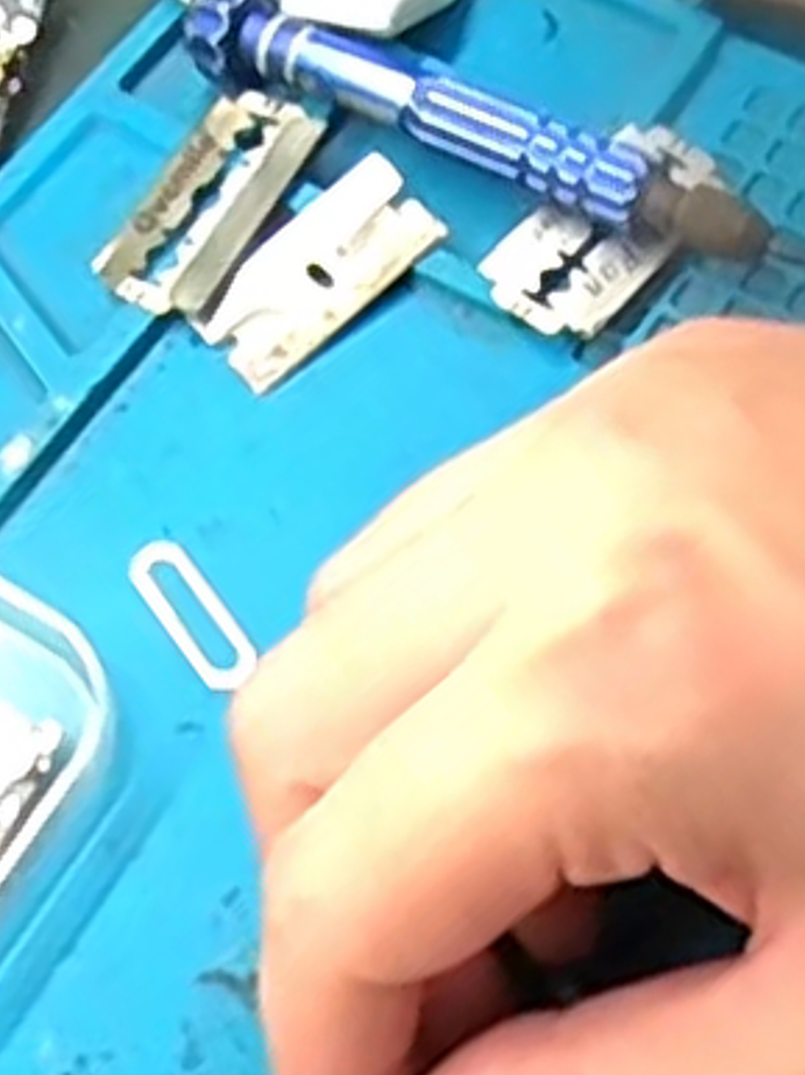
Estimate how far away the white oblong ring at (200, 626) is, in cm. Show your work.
Endpoints: (142, 546), (242, 685)
Real size ≈ 2.4 cm
Size in pixels = √((242 - 142)² + (685 - 546)²) = 171 px
Focal length ≈ 1660 px
Distance = focal length · real size / size in pixels = 1660 · 2.4 / 171 = 23.3 cm
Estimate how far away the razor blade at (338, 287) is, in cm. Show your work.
Endpoints: (206, 345), (399, 171)
Real size ≈ 4.1 cm
Size in pixels = √((399 - 206)² + (345 - 171)²) = 260 px
Distance = focal length · real size / size in pixels = 1660 · 4.1 / 260 = 26.2 cm
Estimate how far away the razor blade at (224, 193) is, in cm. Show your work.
Endpoints: (290, 100), (130, 305)
Real size ≈ 4.2 cm
Size in pixels = √((290 - 130)² + (305 - 100)²) = 260 px
Distance = focal length · real size / size in pixels = 1660 · 4.2 / 260 = 26.8 cm
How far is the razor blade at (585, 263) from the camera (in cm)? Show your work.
Endpoints: (519, 322), (696, 145)
Real size ≈ 3.9 cm
Size in pixels = √((696 - 519)² + (322 - 145)²) = 250 px
Distance = focal length · real size / size in pixels = 1660 · 3.9 / 250 = 25.9 cm
